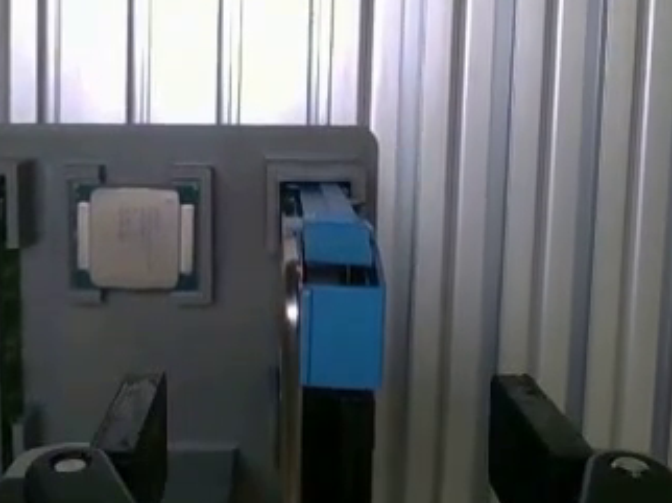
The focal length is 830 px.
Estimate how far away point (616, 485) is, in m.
0.102
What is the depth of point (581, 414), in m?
0.370
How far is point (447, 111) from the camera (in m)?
0.359
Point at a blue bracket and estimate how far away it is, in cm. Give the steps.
Pixel: (341, 261)
Endpoints: (303, 288), (382, 285)
Span in the image = sqrt((382 - 303)^2 + (288 - 285)^2) = 79 px
Actual span: about 2.0 cm
Distance from the camera = focal length * actual span / span in the image = 830 * 2.0 / 79 = 21.0 cm
